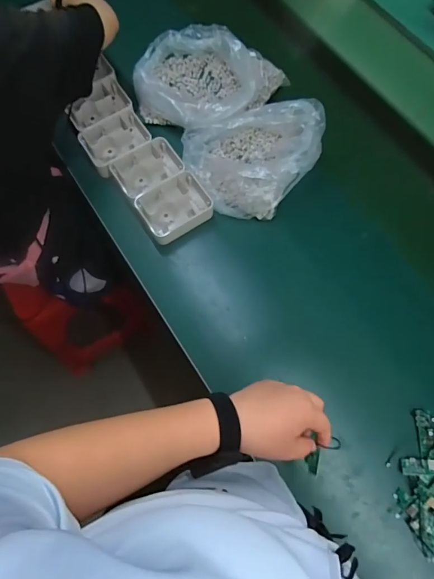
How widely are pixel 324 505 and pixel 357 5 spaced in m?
1.14

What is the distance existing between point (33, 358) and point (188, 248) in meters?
0.91

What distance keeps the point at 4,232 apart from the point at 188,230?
1.198ft

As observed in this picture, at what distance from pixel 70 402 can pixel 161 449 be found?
3.962ft

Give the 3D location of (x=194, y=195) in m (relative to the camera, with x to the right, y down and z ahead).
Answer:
(-0.044, -0.183, 0.760)

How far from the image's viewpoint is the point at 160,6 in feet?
2.98

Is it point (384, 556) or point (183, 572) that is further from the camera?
point (384, 556)

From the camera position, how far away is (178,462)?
39.1cm

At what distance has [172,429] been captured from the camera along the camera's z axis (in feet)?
1.31

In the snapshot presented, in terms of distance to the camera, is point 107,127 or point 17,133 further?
point 107,127

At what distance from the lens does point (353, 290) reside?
719 mm

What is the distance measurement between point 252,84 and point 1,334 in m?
1.17

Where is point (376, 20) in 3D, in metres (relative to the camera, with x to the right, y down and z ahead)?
(0.398, -0.671, 0.972)

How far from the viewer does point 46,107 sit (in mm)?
677

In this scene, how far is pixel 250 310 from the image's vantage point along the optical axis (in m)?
0.73

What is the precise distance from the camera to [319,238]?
731 millimetres

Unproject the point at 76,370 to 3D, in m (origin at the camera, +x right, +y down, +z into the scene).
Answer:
(-0.473, 0.274, 1.310)

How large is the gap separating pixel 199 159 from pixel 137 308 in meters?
0.50

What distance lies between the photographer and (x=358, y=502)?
59.4 centimetres

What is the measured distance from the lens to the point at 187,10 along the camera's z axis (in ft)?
3.06

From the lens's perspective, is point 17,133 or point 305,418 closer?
point 305,418

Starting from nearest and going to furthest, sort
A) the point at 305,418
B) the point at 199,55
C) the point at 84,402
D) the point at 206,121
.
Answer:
1. the point at 305,418
2. the point at 206,121
3. the point at 199,55
4. the point at 84,402

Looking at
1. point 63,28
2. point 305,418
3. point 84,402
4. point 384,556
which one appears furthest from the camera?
point 84,402
